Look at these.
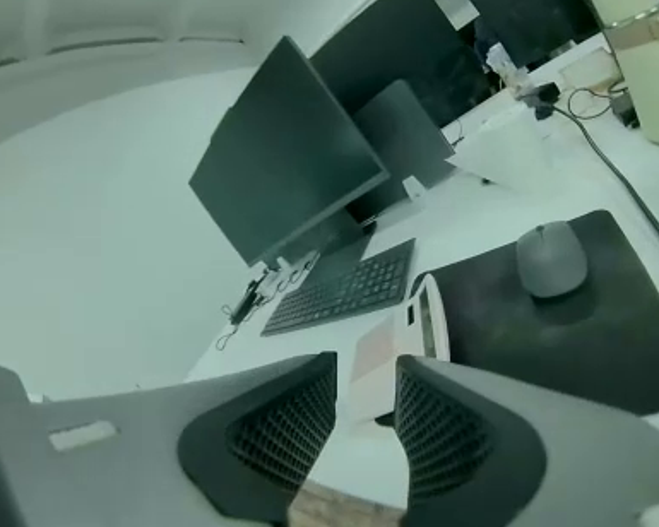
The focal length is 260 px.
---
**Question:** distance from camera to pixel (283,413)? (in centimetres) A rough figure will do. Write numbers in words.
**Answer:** Nine centimetres.

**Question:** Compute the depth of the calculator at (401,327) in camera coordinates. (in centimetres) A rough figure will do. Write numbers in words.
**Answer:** Twenty-seven centimetres.

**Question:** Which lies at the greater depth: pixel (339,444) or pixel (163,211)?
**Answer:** Pixel (163,211).

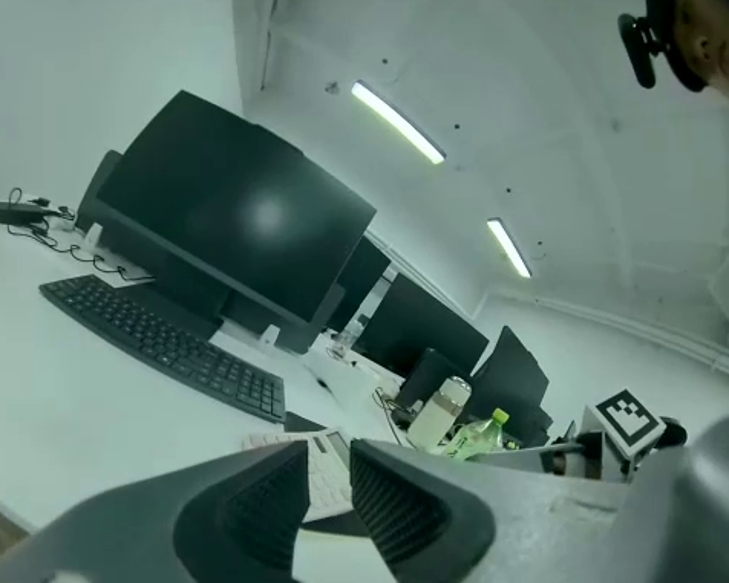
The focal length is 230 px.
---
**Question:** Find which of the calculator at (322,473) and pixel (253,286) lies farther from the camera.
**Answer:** Pixel (253,286).

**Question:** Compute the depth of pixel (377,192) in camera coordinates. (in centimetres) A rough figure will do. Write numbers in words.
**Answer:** Three hundred nineteen centimetres.

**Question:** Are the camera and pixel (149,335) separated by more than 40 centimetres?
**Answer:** No.

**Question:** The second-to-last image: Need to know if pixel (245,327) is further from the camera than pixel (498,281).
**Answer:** Yes.

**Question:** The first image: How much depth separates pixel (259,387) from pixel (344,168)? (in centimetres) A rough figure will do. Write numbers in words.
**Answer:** Thirty-six centimetres.

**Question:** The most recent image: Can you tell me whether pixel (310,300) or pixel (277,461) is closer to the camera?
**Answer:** Pixel (277,461).

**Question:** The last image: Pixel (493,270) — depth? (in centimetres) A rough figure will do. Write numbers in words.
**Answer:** Three hundred eighty-two centimetres.

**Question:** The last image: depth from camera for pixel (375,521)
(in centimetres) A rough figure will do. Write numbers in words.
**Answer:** Seven centimetres.

